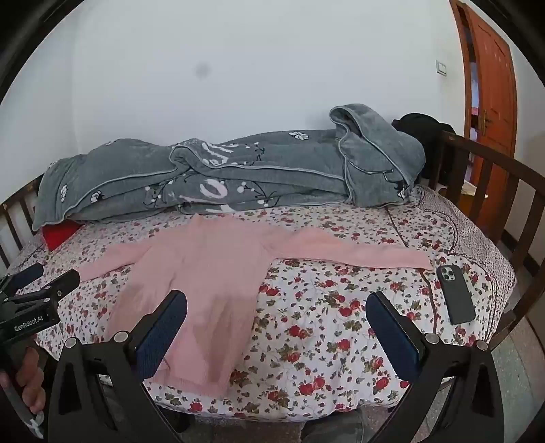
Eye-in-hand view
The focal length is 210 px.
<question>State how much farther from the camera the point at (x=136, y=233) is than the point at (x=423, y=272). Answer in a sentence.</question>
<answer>Along the viewing axis, the point at (x=136, y=233) lies beyond the point at (x=423, y=272) by 9.7 in.</answer>
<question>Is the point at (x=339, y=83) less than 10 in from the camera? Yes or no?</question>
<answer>no</answer>
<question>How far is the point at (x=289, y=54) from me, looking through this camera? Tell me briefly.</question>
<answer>The camera depth at the point at (x=289, y=54) is 27.4 in.</answer>
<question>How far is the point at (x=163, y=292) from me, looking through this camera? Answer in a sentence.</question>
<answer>The camera sees the point at (x=163, y=292) at a depth of 15.3 in.</answer>
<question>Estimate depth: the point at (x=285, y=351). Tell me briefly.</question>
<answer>The camera depth at the point at (x=285, y=351) is 11.4 in.</answer>
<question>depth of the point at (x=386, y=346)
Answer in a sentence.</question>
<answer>The distance from the camera to the point at (x=386, y=346) is 3.2 in.</answer>
